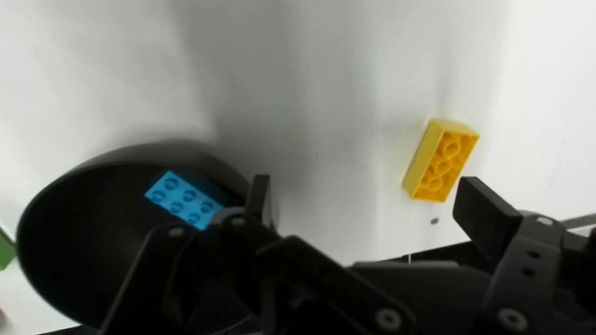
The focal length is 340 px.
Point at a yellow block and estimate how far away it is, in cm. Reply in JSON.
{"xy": [450, 138], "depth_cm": 26.4}
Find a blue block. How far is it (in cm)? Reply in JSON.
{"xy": [172, 193], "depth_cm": 25.8}
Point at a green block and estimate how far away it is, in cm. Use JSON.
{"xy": [7, 245], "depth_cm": 28.3}
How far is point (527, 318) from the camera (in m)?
0.068
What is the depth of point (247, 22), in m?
0.217
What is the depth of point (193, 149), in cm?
25.7
